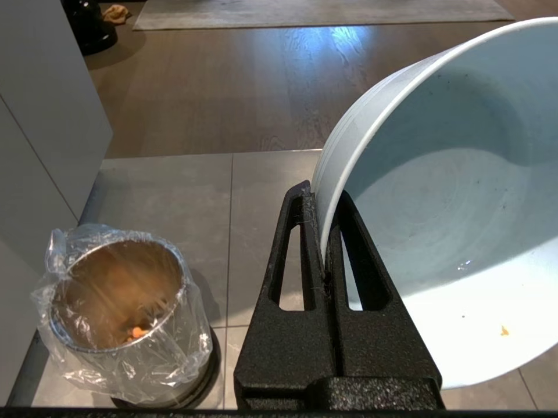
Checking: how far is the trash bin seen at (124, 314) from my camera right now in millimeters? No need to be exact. Roughly 718 millimetres.
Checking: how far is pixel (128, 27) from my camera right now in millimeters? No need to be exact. Roughly 1932 millimetres.
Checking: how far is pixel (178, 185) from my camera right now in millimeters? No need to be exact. Roughly 1140 millimetres.
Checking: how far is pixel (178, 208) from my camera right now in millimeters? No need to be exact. Roughly 1079 millimetres.
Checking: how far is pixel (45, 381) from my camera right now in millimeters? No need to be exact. Roughly 741 millimetres.
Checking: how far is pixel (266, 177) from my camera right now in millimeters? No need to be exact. Roughly 1158 millimetres.
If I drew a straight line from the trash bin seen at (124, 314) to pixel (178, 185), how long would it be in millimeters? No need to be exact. Roughly 502 millimetres.
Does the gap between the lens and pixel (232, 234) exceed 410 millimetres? Yes.
